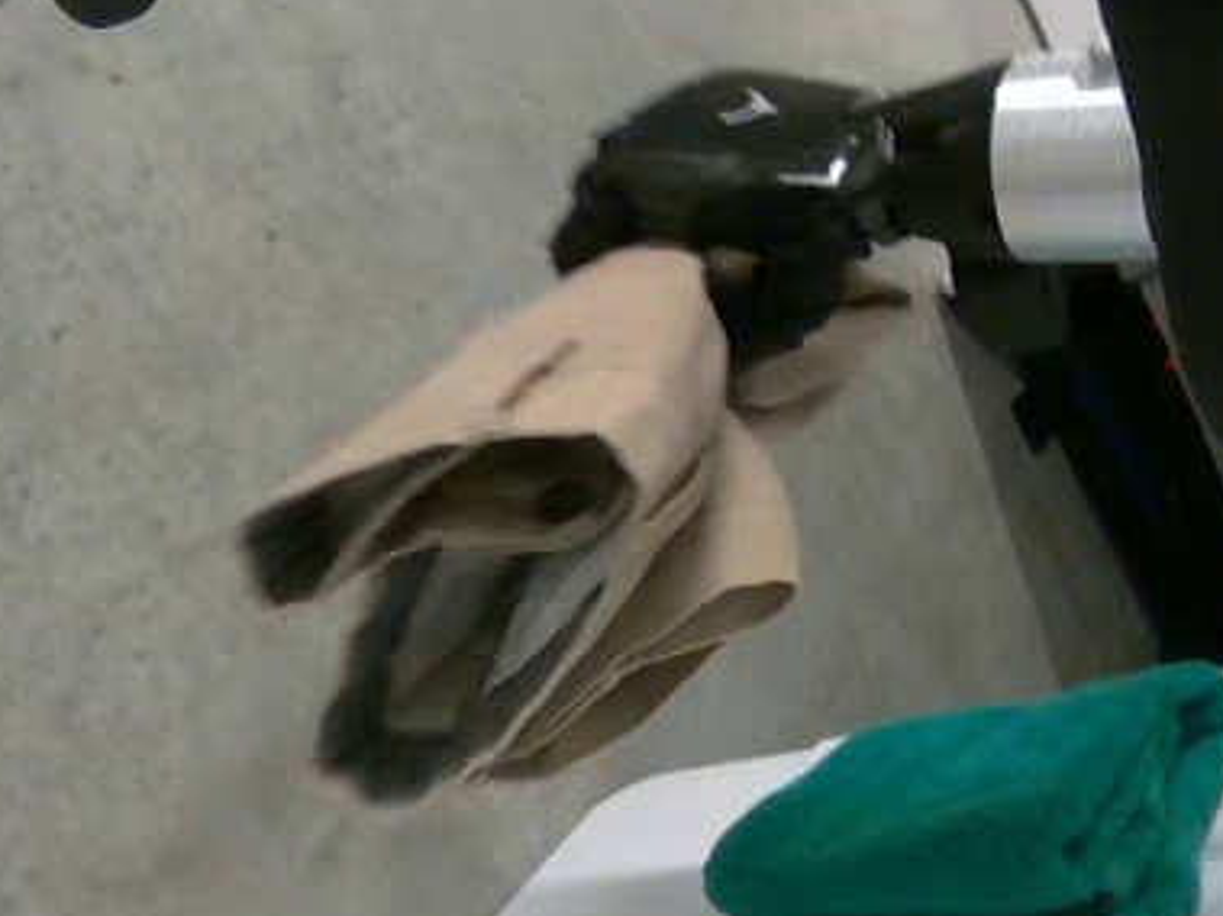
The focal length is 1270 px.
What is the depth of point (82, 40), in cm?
80.5
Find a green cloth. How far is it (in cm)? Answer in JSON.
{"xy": [985, 836], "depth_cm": 52.0}
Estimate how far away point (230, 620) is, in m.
0.741
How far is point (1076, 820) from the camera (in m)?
0.508
